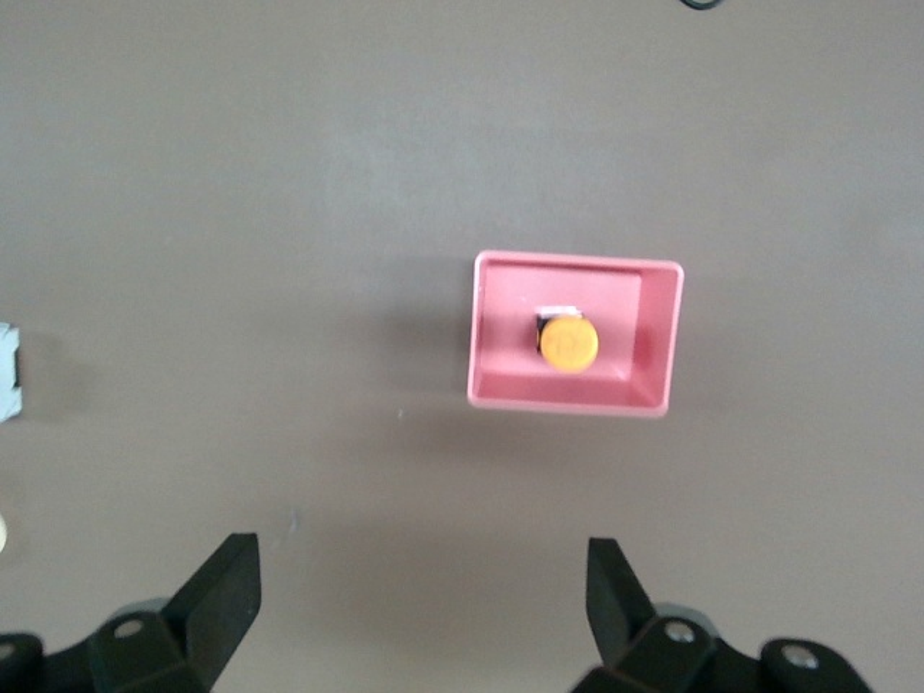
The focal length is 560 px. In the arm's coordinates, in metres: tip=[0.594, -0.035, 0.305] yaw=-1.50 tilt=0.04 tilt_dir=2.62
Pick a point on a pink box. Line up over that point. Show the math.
Pink box: pixel (630, 296)
Where the gripper would land: (457, 364)
Error right in the picture ≈ 0.141 m
Error up in the picture ≈ 0.056 m
Picture right, in the arm's axes = (cos(yaw), sin(yaw)) = (cos(-1.50), sin(-1.50)) = (0.071, -0.997)
Picture up, in the arm's axes = (-sin(yaw), cos(yaw)) = (0.997, 0.071)
Move = error right × picture right + error up × picture up = 0.141 × (0.071, -0.997) + 0.056 × (0.997, 0.071) = (0.066, -0.137) m
Goal = tip + move = (0.594, -0.035) + (0.066, -0.137) = (0.660, -0.172) m
Distance to move = √(0.066² + (-0.137)²) = 0.152 m
Lined up already (within 0.02 m)? 0.152 ≥ 0.02, so no
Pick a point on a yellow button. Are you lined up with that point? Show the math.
Yellow button: pixel (569, 342)
Where the gripper would land: (457, 364)
Error right in the picture ≈ 0.078 m
Error up in the picture ≈ 0.031 m
Picture right, in the arm's axes = (cos(yaw), sin(yaw)) = (cos(-1.50), sin(-1.50)) = (0.071, -0.997)
Picture up, in the arm's axes = (-sin(yaw), cos(yaw)) = (0.997, 0.071)
Move = error right × picture right + error up × picture up = 0.078 × (0.071, -0.997) + 0.031 × (0.997, 0.071) = (0.036, -0.076) m
Goal = tip + move = (0.594, -0.035) + (0.036, -0.076) = (0.630, -0.111) m
Distance to move = √(0.036² + (-0.076)²) = 0.084 m
Lined up (within 0.02 m)? 0.084 ≥ 0.02, so no
